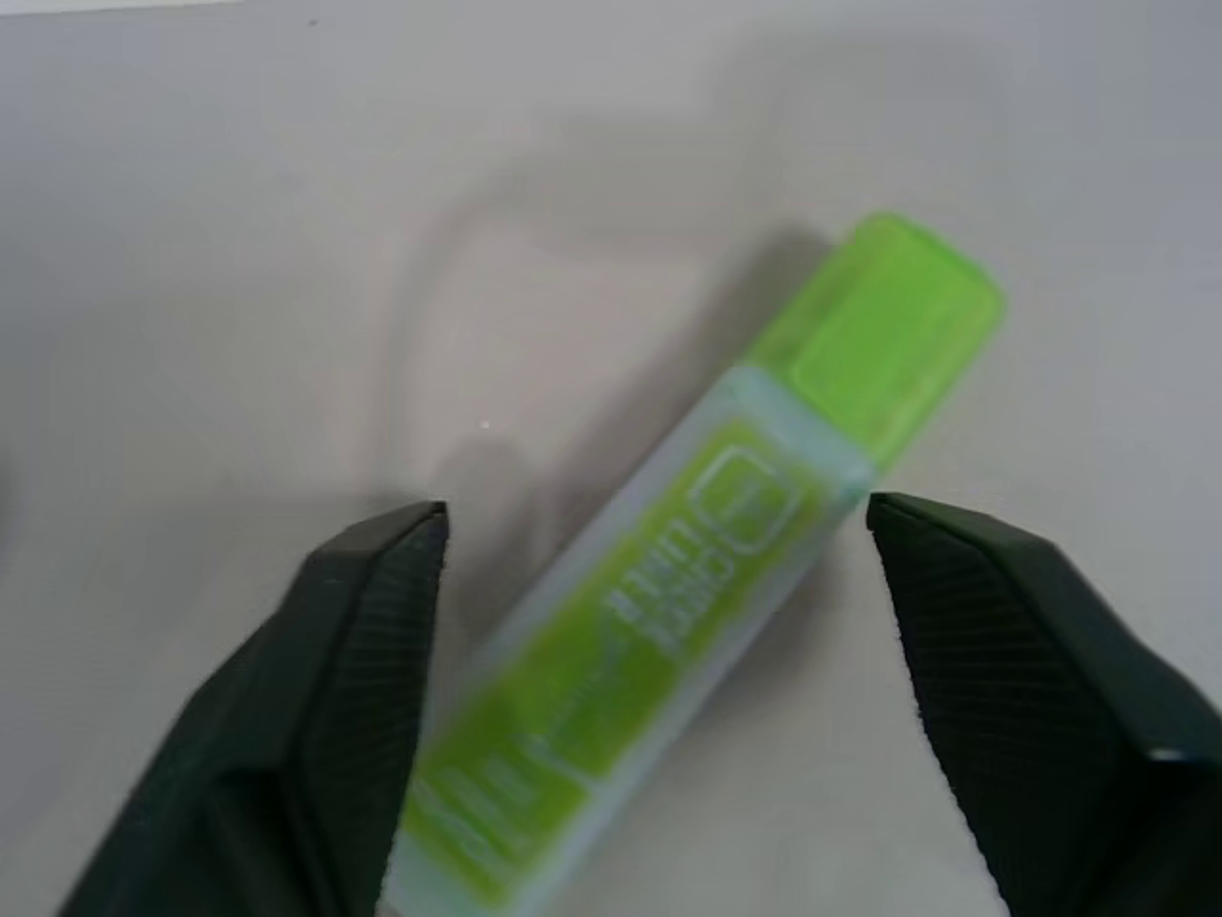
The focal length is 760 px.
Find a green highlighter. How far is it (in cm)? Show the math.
Pixel: (697, 583)
Edges: (597, 518), (751, 640)
Size in pixels = sqrt((751 - 597)**2 + (640 - 518)**2) = 196 px
Physical size ~ 2.5 cm
Distance from the camera = focal length * physical size / size in pixels = 760 * 2.5 / 196 = 9.7 cm
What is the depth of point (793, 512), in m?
0.10
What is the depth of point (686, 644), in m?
0.09
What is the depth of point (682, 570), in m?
0.09
